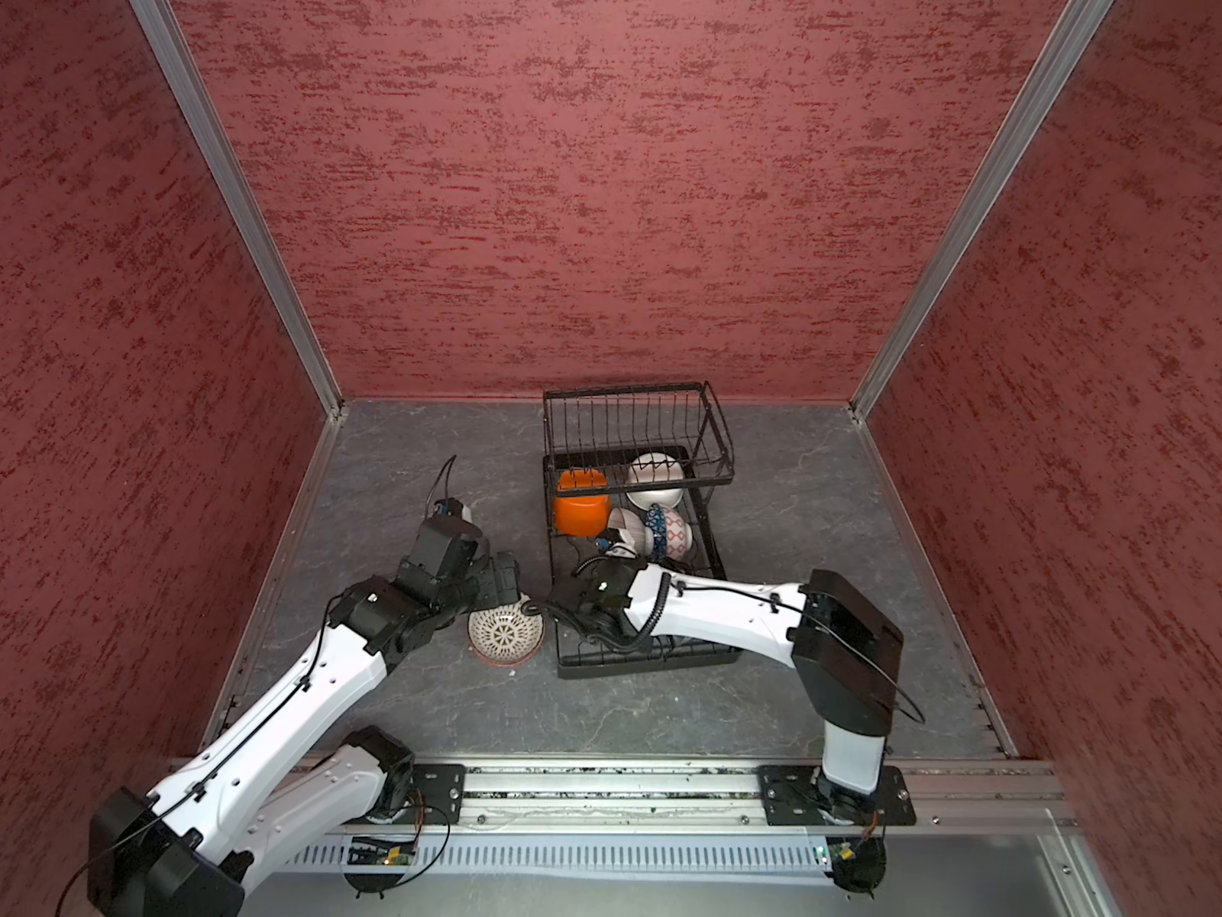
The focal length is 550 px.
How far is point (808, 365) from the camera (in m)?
1.20
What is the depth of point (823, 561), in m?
0.99
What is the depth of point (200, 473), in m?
0.83
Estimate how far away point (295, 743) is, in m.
0.46
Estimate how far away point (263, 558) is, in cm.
100.8
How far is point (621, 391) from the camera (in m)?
0.90
